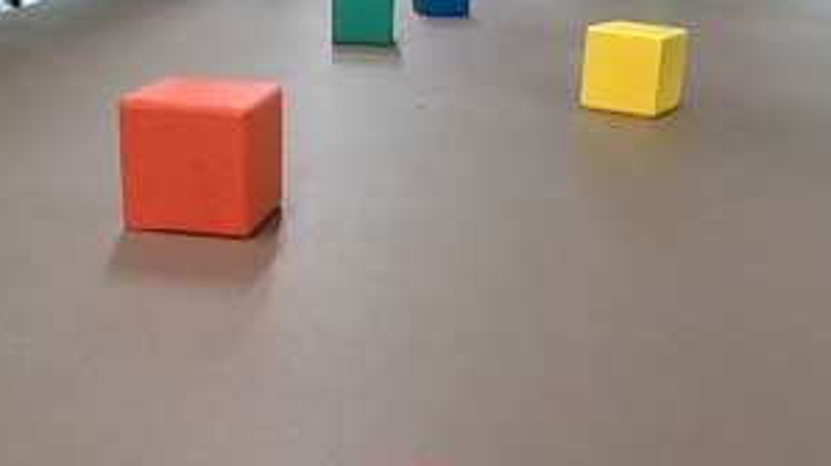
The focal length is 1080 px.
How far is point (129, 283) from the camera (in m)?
0.350
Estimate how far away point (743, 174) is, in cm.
52.5
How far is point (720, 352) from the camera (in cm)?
31.9
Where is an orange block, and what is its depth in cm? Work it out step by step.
Pixel: (202, 143)
Edge pixels: (121, 157), (280, 157)
Span in pixels = 280 − 121 = 159 px
Actual span ≈ 5.8 cm
Distance = focal length × actual span ÷ span in pixels = 1080 × 5.8 ÷ 159 = 39.4 cm
